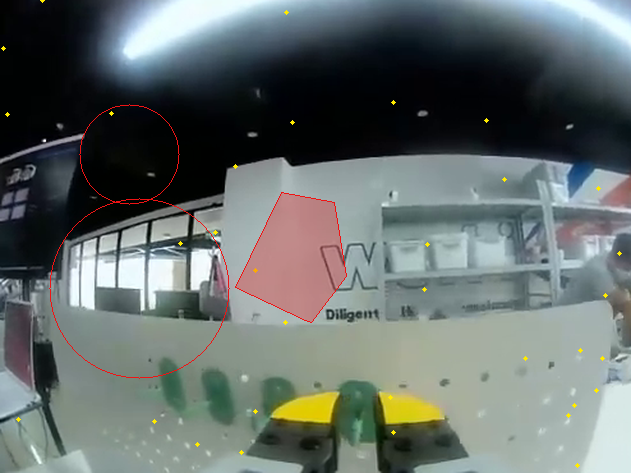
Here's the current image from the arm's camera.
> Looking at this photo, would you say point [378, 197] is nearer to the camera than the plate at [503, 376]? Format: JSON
{"answer": false}
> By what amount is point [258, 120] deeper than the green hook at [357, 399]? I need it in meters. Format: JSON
{"answer_m": 2.26}
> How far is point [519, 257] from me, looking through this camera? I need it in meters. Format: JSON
{"answer_m": 2.17}
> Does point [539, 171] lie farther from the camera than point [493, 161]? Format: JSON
{"answer": false}
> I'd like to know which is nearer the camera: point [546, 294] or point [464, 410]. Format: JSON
{"answer": "point [464, 410]"}
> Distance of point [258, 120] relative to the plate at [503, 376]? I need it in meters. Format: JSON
{"answer_m": 2.66}
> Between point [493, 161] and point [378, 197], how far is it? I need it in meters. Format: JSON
{"answer_m": 1.36}
